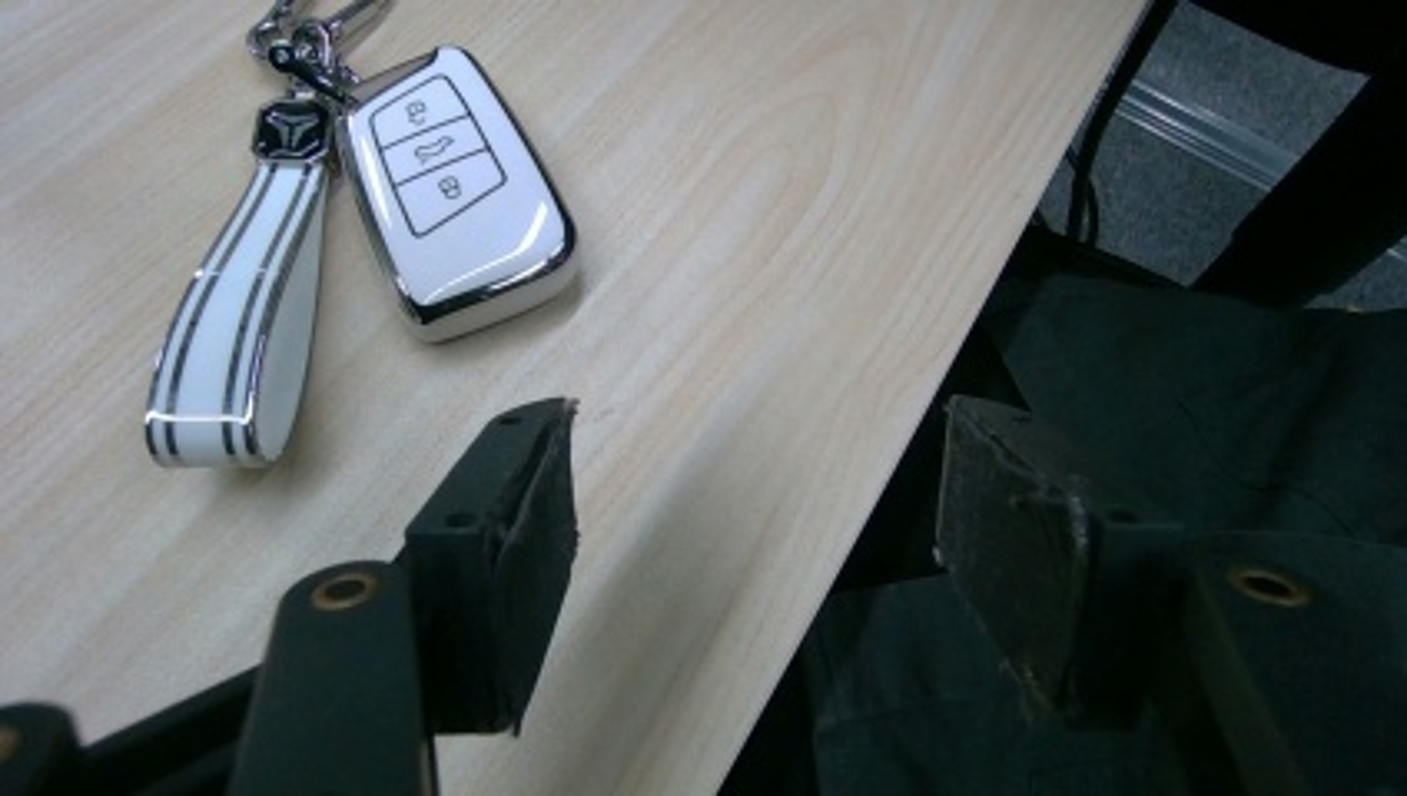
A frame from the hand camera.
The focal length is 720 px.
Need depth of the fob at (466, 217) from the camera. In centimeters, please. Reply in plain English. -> The camera sees the fob at (466, 217) at a depth of 14.9 cm.
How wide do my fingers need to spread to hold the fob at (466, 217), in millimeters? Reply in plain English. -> The fob at (466, 217) measures 37 mm across.
